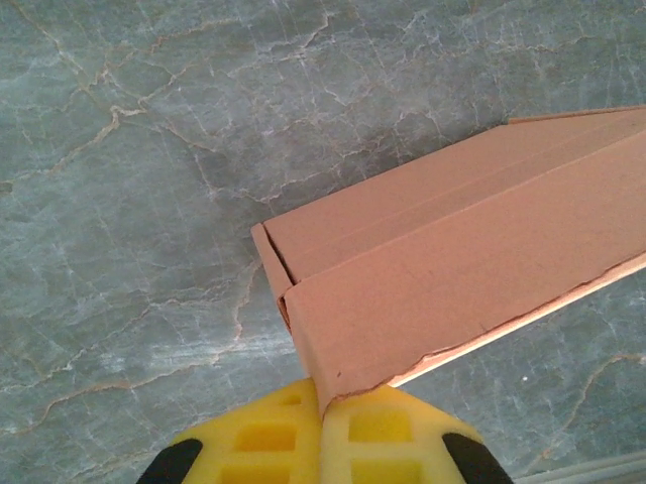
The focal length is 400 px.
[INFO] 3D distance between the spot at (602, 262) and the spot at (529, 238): 15 mm
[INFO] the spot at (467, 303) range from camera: 80 mm
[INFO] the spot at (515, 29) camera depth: 209 mm
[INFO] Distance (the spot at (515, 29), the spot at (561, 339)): 190 mm
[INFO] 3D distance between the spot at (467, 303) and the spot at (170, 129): 154 mm
